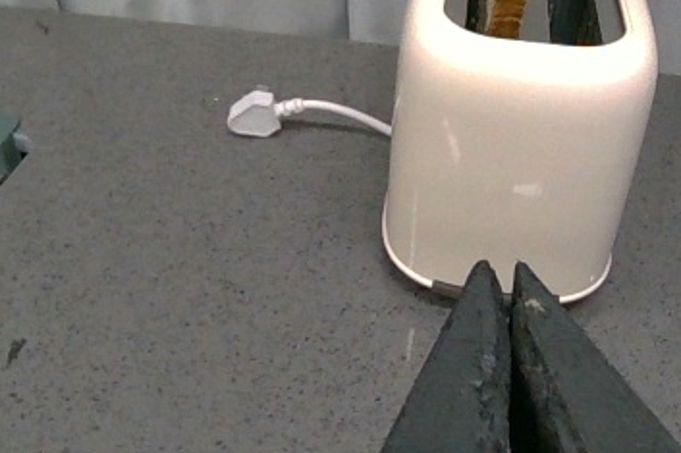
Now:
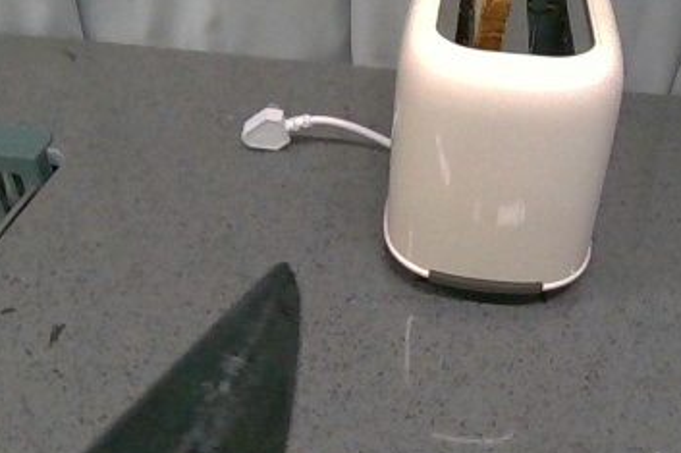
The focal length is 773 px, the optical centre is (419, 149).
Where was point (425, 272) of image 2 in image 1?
[428, 282]
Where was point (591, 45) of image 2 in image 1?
[621, 32]
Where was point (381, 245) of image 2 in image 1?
[379, 247]
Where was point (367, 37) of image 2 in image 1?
[366, 10]
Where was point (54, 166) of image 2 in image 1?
[23, 153]
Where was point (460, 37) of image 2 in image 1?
[470, 19]
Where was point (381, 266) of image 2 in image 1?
[379, 272]
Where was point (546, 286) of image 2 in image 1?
[564, 298]
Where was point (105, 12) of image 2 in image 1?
out of view
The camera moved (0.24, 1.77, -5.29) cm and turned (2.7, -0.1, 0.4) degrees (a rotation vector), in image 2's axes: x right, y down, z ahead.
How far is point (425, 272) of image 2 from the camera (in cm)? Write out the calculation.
In image 1: (428, 282)
Lens distortion: small
Corrected for the turn = (428, 282) rotated by (-2.7, 0.1, -0.4) degrees = (431, 320)
Disparity in y = 320 − 272 = 48 px
Pixels from centre = 320 − 149 = 171 px
Depth = (focal length × move down − pixels from centre × move ahead) ÷ disparity = (773 × 1.77 − 171 × (-5.29)) ÷ 48 = (1368.21 − (-904.59)) ÷ 48 = 2272.8 ÷ 48 = 47.4 cm
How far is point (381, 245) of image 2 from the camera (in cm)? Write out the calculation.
In image 1: (379, 247)
Lens distortion: small
Corrected for the turn = (379, 247) rotated by (-2.7, 0.1, -0.4) degrees = (381, 285)
Disparity in y = 285 − 245 = 40 px
Pixels from centre = 285 − 149 = 136 px
Depth = (focal length × move down − pixels from centre × move ahead) ÷ disparity = (773 × 1.77 − 136 × (-5.29)) ÷ 40 = (1368.21 − (-719.44)) ÷ 40 = 2087.65 ÷ 40 = 52.2 cm
